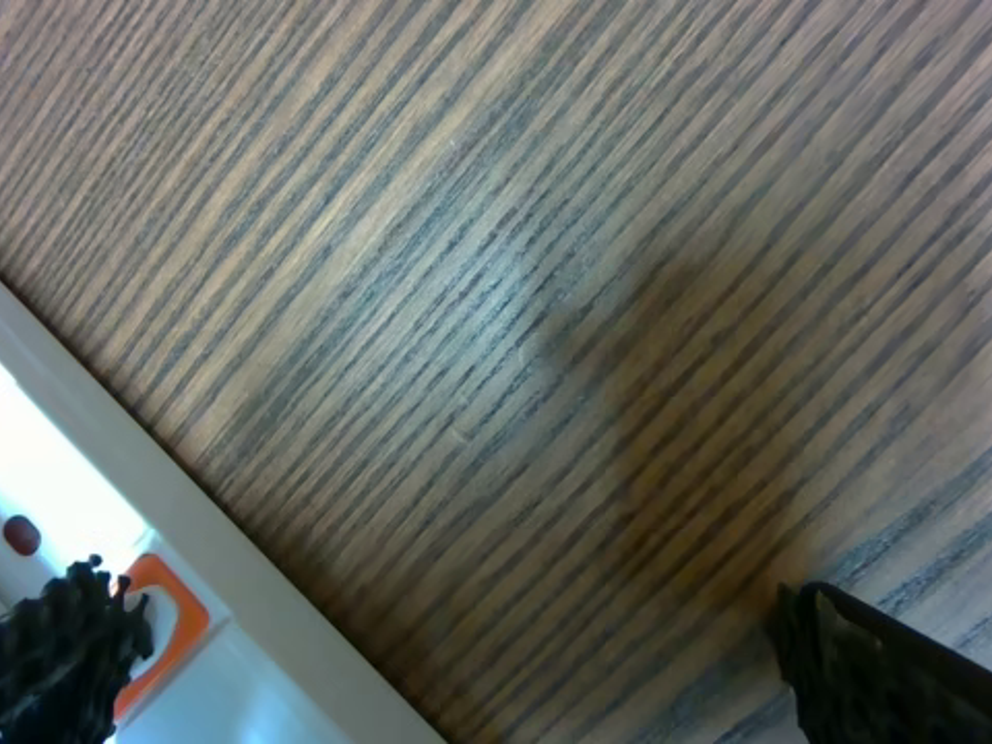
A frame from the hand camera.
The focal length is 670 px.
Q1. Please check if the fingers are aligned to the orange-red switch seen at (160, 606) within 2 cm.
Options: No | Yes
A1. No

